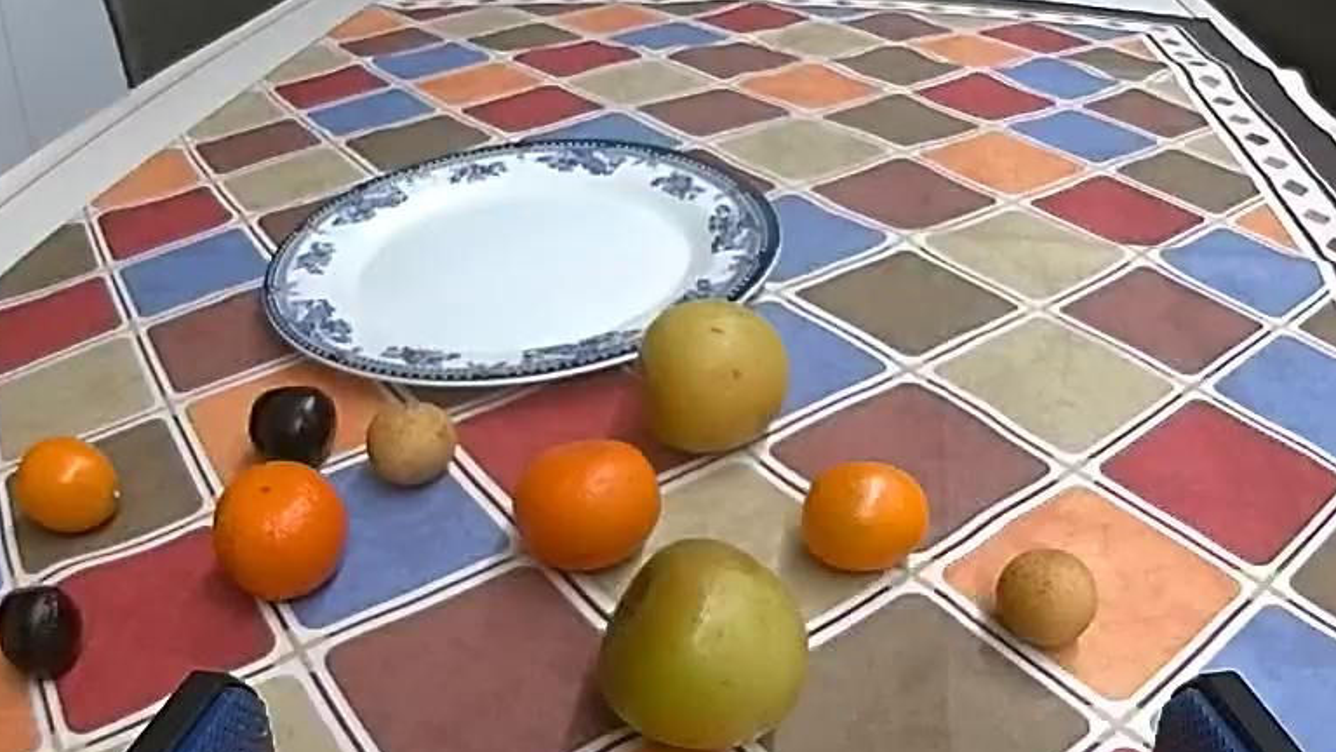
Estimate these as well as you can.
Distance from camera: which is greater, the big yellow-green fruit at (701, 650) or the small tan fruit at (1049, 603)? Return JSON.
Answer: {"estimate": "small tan fruit"}
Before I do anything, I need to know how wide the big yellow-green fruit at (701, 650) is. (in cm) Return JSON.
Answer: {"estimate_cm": 4.5}
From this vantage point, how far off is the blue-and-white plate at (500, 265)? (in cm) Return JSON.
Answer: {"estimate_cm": 45.5}
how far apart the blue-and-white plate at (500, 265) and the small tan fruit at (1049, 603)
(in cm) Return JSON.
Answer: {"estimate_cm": 28.2}
